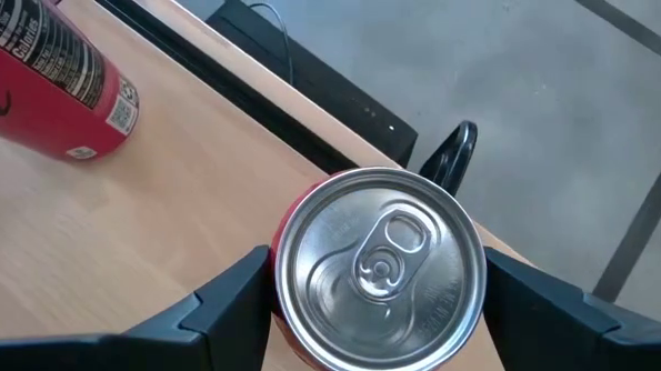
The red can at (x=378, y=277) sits 1.7 centimetres from the gripper's fingertips.
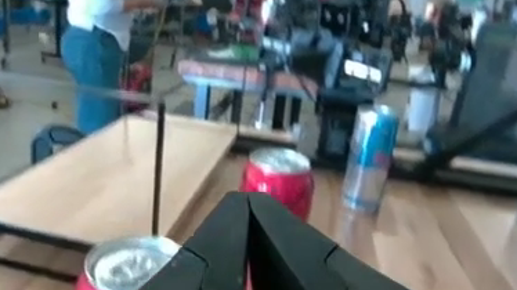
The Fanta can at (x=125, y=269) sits 13.1 centimetres from the gripper's fingertips.
